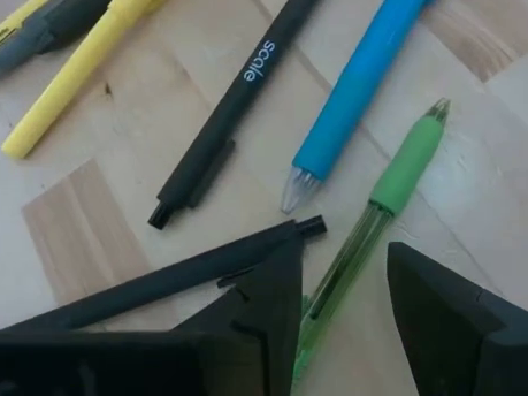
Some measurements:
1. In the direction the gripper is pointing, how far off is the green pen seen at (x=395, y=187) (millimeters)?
22
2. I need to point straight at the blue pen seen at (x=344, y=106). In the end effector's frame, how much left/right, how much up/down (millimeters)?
right by 1, up by 37
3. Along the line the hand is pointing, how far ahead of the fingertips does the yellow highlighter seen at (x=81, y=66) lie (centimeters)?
7.1
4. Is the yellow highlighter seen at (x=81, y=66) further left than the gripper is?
Yes
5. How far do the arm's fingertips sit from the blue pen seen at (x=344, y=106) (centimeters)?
5.4
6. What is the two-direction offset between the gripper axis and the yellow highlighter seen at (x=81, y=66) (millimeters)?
left by 109, up by 50
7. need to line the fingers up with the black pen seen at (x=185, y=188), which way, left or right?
left
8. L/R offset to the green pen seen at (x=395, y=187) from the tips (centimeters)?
right by 1.7
